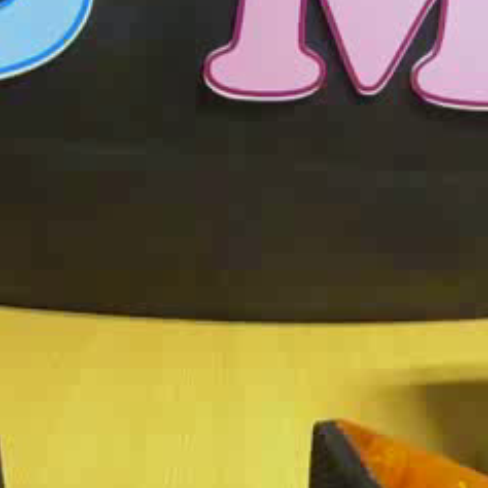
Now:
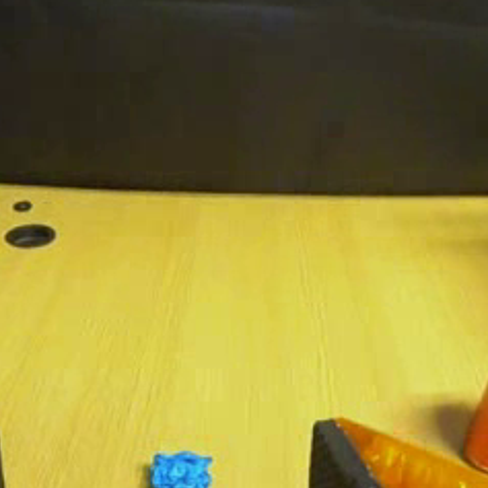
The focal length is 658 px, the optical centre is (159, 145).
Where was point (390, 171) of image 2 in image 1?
[275, 299]
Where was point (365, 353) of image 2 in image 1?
[211, 486]
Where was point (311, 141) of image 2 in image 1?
[195, 270]
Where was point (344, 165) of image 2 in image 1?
[229, 293]
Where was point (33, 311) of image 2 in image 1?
out of view
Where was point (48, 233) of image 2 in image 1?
out of view
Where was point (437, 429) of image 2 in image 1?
out of view
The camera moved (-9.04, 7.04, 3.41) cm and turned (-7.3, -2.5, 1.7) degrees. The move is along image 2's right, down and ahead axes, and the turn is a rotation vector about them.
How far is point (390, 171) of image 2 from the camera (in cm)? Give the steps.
Same point in image 1: (275, 299)
Lens distortion: too large to triangulate
Depth ~ 71.8 cm
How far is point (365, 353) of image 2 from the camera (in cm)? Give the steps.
Same point in image 1: (211, 486)
Lens distortion: too large to triangulate
Depth ~ 48.5 cm
